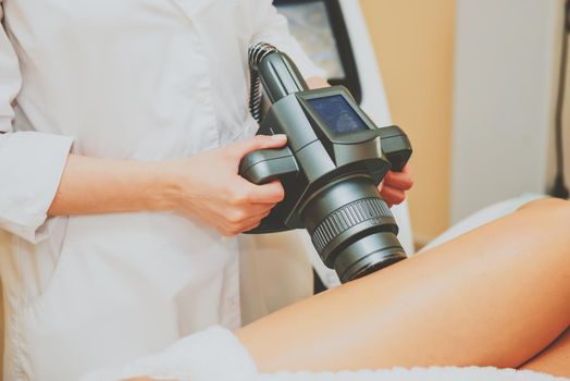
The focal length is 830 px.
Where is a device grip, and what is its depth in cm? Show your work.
Pixel: (268, 164)
Endpoints: (239, 171), (295, 160)
Size in the image = √((295 − 239)² + (171 − 160)²) = 57 px
Actual size ≈ 6.6 cm
Distance = focal length × actual size ÷ size in the image = 830 × 6.6 ÷ 57 = 96.1 cm
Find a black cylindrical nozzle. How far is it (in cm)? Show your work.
Pixel: (352, 228)
Endpoints: (326, 186), (379, 269)
Size in the image = √((379 − 326)² + (269 − 186)²) = 98 px
Actual size ≈ 11.0 cm
Distance = focal length × actual size ÷ size in the image = 830 × 11.0 ÷ 98 = 93.2 cm
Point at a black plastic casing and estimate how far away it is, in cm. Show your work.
Pixel: (329, 172)
Endpoints: (270, 54), (374, 270)
Size in the image = √((374 − 270)² + (270 − 54)²) = 240 px
Actual size ≈ 27.6 cm
Distance = focal length × actual size ÷ size in the image = 830 × 27.6 ÷ 240 = 95.5 cm
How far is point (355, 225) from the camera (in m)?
0.929
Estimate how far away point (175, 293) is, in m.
1.141
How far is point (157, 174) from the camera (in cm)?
104.6
